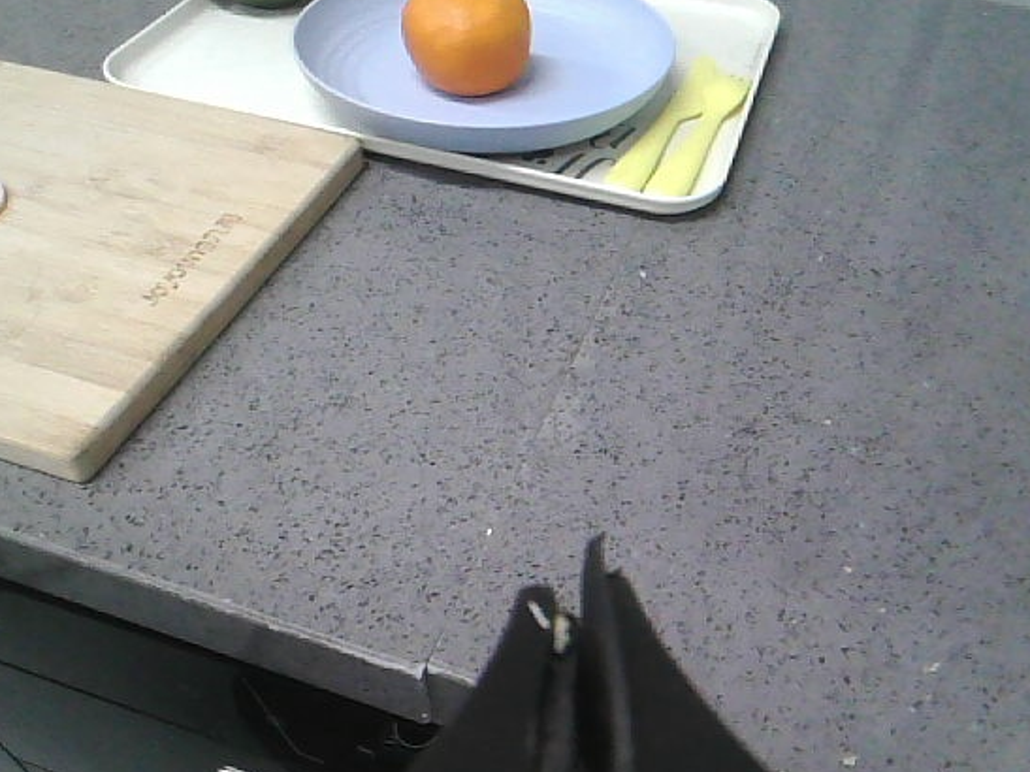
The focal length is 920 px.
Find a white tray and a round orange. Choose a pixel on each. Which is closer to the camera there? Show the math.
White tray: at (208, 53), depth ≈ 59.1 cm
Round orange: at (466, 17), depth ≈ 50.8 cm
Comparison: 50.8 < 59.1
Closer: round orange
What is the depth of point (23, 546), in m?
0.35
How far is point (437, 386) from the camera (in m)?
0.40
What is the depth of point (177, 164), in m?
0.49
